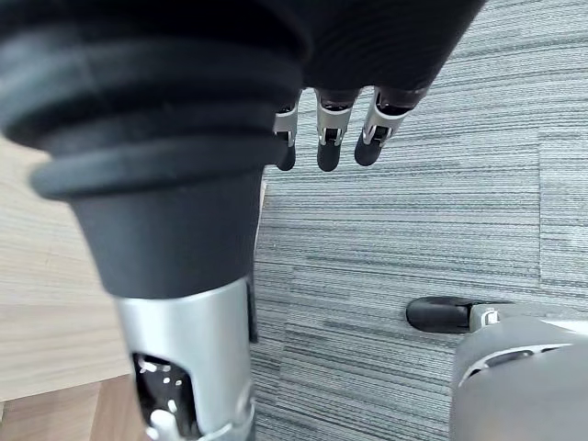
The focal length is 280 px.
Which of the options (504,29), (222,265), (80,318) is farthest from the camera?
(504,29)

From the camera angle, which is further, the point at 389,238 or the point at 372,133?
the point at 389,238

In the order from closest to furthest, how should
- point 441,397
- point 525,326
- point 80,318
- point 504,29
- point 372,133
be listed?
point 372,133 → point 525,326 → point 80,318 → point 441,397 → point 504,29

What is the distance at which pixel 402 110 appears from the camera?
0.131 m

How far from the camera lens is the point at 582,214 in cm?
48.4

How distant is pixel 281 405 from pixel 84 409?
456mm

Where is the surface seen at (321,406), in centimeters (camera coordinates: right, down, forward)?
(7.4, 37.1, 58.4)

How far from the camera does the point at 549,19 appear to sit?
1.893 feet

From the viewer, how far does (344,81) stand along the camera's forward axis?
78 millimetres

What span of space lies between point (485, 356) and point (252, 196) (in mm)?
257

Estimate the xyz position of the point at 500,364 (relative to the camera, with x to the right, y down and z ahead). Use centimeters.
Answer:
(16.2, 10.0, 20.6)

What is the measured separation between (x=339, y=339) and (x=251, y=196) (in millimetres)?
603

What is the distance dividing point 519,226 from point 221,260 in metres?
0.649

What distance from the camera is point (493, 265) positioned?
0.522 metres

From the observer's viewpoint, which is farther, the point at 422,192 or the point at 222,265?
the point at 422,192

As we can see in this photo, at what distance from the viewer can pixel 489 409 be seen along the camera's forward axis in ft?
0.609

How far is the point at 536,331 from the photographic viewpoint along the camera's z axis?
0.241 metres

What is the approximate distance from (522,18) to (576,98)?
23.5 cm

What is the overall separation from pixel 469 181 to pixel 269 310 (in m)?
0.530

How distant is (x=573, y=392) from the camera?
0.502ft

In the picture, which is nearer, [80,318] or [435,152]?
[80,318]

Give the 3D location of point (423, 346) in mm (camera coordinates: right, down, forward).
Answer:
(267, 225, 537)

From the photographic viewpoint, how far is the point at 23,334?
269mm
